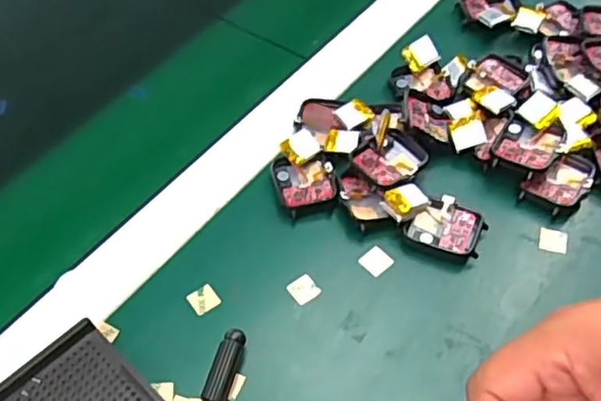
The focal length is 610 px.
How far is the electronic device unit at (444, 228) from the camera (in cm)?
36.7
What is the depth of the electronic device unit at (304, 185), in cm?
39.2
